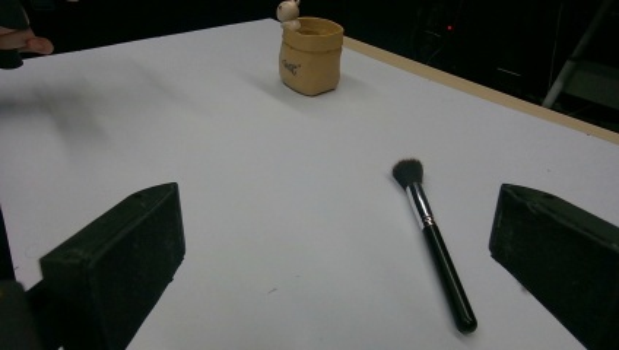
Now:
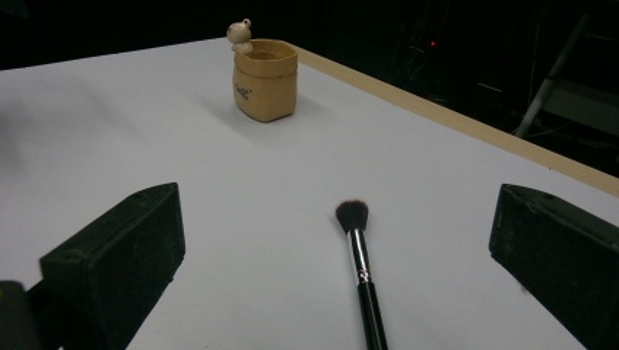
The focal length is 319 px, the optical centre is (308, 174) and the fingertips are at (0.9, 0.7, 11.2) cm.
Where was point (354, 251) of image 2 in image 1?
[415, 201]
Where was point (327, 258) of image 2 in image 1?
[390, 209]
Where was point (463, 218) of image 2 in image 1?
[509, 177]
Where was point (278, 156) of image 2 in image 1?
[329, 125]
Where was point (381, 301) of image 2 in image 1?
[444, 242]
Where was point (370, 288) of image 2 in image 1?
[435, 230]
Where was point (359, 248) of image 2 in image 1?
[420, 198]
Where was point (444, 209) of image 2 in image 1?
[490, 169]
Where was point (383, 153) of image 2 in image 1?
[426, 122]
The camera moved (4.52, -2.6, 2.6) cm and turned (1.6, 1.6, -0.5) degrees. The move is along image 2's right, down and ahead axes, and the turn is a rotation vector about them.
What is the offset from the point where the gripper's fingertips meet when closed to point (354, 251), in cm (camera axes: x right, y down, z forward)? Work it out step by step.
In image 1: (415, 201)
Lens distortion: small
With the camera's turn undone = (415, 201) rotated by (-1.6, -1.6, 0.5) degrees = (405, 211)
Disparity in x = 405 - 354 = 51 px
Pixels from centre = 405 - 308 = 97 px
Depth = (focal length · move right - pixels from centre · move ahead) / disparity = (319 · 4.52 - 97 · 2.6) / 51 = (1441.88 - 252.2) / 51 = 1189.68 / 51 = 23.3 cm
Right of the camera = (x - centre x) · depth / focal length = (354 - 308) · 23.3 / 319 = 3.4 cm
Down from the camera = (y - centre y) · depth / focal length = (251 - 174) · 23.3 / 319 = 5.6 cm
Offset = (right, down, depth) - fingertips = (3.4, 5.6, 23.3) - (0.9, 0.7, 11.2) = (2.5, 4.9, 12.1) cm
Would the fingertips close on that exact spot? no
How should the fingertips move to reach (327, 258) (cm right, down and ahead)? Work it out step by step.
In image 1: (390, 209)
Lens distortion: small
With the camera's turn undone = (390, 209) rotated by (-1.6, -1.6, 0.5) degrees = (380, 218)
Disparity in x = 380 - 327 = 53 px
Pixels from centre = 380 - 308 = 72 px
Depth = (focal length · move right - pixels from centre · move ahead) / disparity = (319 · 4.52 - 72 · 2.6) / 53 = (1441.88 - 187.2) / 53 = 1254.68 / 53 = 23.7 cm
Right of the camera = (x - centre x) · depth / focal length = (327 - 308) · 23.7 / 319 = 1.4 cm
Down from the camera = (y - centre y) · depth / focal length = (258 - 174) · 23.7 / 319 = 6.2 cm
Offset = (right, down, depth) - fingertips = (1.4, 6.2, 23.7) - (0.9, 0.7, 11.2) = (0.5, 5.5, 12.5) cm
Would the fingertips close on that exact spot? no
